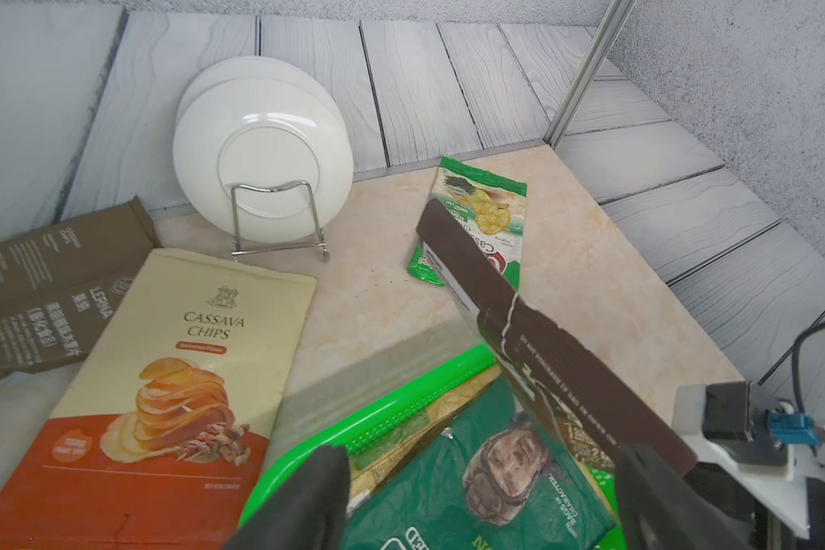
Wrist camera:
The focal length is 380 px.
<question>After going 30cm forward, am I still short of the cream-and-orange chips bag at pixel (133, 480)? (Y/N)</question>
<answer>N</answer>
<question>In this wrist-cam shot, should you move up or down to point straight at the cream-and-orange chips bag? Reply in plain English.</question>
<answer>Move the hand down.</answer>
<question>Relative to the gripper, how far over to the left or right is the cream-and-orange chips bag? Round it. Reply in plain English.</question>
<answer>My estimate is 30cm to the left.</answer>
